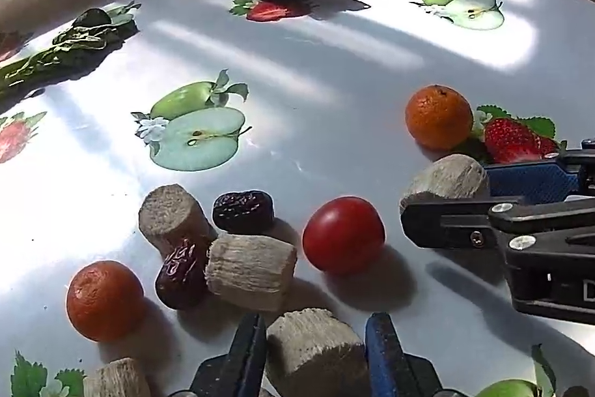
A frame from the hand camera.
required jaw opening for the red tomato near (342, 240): 31 millimetres
